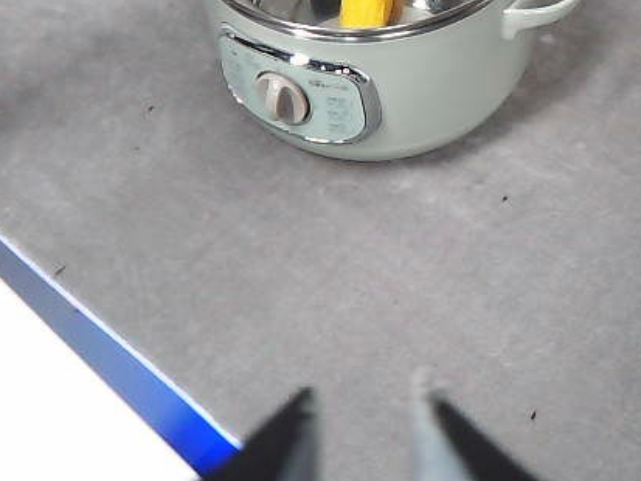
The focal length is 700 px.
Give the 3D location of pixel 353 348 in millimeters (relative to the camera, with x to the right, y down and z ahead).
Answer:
(22, 72, 464)

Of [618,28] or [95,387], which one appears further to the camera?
[618,28]

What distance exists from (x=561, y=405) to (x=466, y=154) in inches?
8.08

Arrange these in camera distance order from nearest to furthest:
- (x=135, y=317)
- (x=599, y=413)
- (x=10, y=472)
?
(x=599, y=413)
(x=10, y=472)
(x=135, y=317)

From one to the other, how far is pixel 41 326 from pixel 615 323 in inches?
15.35

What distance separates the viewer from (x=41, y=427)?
0.461 m

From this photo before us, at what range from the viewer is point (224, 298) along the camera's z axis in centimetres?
49.5

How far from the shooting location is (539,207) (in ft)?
1.646

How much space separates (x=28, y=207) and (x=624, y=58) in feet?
1.592

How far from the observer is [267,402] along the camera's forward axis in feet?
1.482

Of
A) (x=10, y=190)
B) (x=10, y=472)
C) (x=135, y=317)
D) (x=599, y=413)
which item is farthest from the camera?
(x=10, y=190)

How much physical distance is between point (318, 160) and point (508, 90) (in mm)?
154

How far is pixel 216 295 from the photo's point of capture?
1.629ft

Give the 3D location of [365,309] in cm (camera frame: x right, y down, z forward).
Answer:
(3.1, 4.8, 47.7)

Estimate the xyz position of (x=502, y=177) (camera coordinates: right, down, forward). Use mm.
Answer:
(136, -47, 519)

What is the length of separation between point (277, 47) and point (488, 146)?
0.182 metres

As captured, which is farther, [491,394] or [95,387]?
[95,387]

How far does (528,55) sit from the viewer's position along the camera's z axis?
52.6 cm

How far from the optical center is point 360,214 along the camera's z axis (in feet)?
1.699

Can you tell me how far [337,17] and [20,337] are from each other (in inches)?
13.82

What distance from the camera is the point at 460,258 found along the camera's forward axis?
0.489 meters

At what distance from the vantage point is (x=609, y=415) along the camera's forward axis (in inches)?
16.47

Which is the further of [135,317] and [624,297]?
[135,317]
